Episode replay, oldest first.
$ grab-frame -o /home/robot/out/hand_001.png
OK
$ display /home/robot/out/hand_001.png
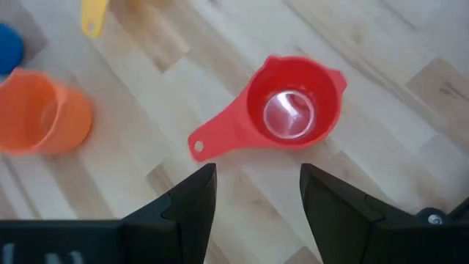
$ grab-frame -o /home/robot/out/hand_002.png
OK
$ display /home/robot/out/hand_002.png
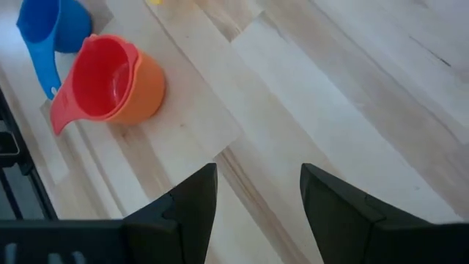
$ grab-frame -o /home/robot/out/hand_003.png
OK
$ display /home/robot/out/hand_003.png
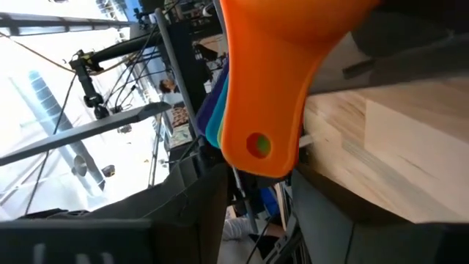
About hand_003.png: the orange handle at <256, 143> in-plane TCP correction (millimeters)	left by 4 / up by 21
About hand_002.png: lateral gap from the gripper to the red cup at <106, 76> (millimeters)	left by 158
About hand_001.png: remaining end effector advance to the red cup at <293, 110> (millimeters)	138
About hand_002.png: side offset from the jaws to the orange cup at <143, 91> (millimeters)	left by 103
